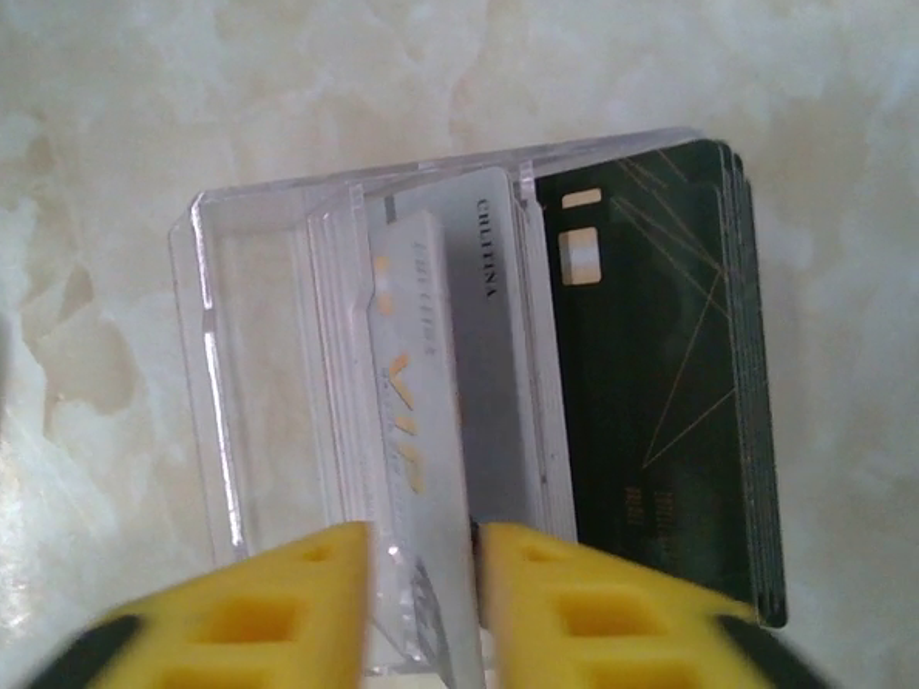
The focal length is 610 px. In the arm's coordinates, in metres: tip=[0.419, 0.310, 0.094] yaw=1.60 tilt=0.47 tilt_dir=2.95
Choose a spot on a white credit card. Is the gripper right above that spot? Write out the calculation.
White credit card: at (437, 638)
Where the gripper would land: (429, 551)
Gap right in the picture ≈ 0.003 m
Gap up in the picture ≈ -0.017 m
Picture right, in the arm's axes = (cos(yaw), sin(yaw)) = (cos(1.60), sin(1.60)) = (-0.029, 1.000)
Picture up, in the arm's axes = (-sin(yaw), cos(yaw)) = (-1.000, -0.029)
Move = gap right × picture right + gap up × picture up = 0.003 × (-0.029, 1.000) + (-0.017) × (-1.000, -0.029) = (0.017, 0.003) m
Target = tip + move = (0.419, 0.310) + (0.017, 0.003) = (0.436, 0.313) m
Length of the move = √(0.017² + 0.003²) = 0.017 m
Lined up (within 0.02 m)? 0.017 < 0.02, so yes
